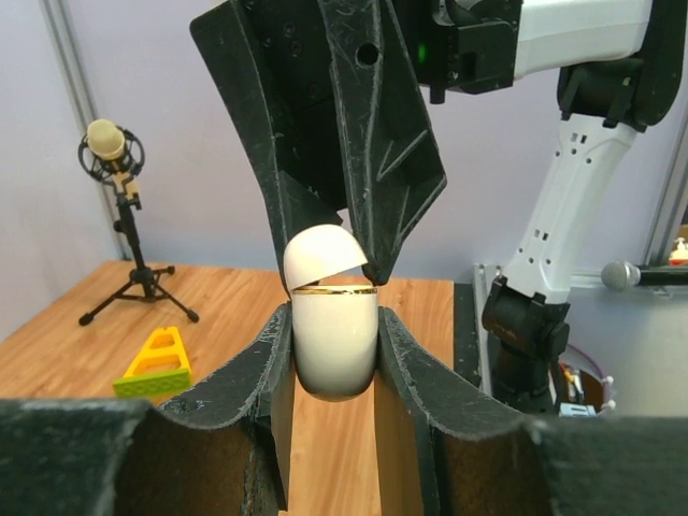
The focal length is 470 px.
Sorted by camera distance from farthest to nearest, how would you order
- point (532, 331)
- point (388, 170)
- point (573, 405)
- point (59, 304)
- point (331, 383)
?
point (59, 304), point (573, 405), point (532, 331), point (388, 170), point (331, 383)

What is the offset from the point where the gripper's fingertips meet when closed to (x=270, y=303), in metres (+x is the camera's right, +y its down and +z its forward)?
(-0.125, 0.060, 0.649)

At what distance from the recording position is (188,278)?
887 millimetres

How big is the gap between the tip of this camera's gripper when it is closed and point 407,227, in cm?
4.7

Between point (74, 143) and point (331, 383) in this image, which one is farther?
point (74, 143)

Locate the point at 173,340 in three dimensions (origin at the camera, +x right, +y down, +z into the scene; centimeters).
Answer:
(-25.8, 12.4, 69.9)

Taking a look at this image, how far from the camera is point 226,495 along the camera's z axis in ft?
0.18

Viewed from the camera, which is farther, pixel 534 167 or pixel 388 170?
pixel 534 167

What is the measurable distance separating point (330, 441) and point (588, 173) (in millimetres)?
400

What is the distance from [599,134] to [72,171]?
0.86 m

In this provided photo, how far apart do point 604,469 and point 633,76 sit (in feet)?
1.61

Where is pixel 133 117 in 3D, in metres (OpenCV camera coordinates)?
(-0.394, -0.263, 0.866)

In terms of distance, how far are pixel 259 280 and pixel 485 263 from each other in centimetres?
42.2

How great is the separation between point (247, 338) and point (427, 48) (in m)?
0.55

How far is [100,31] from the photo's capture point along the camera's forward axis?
2.630ft

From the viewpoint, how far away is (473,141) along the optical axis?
0.77m

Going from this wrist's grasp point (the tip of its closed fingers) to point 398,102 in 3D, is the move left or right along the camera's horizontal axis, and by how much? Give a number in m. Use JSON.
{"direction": "right", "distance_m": 0.023}

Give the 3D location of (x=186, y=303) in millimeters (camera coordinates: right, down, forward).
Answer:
(-276, 80, 810)

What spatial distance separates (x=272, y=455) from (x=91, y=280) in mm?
943

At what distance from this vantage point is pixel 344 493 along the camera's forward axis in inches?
18.71

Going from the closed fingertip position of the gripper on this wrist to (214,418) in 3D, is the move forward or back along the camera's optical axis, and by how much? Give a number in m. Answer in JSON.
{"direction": "back", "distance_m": 0.082}

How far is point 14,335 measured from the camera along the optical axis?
0.75m

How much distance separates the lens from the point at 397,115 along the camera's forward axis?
180 mm

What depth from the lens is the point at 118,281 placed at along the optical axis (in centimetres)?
88.8

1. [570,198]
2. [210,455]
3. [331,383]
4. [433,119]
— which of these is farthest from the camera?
[433,119]

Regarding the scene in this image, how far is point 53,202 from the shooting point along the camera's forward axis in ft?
2.70

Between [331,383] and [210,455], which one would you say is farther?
[331,383]
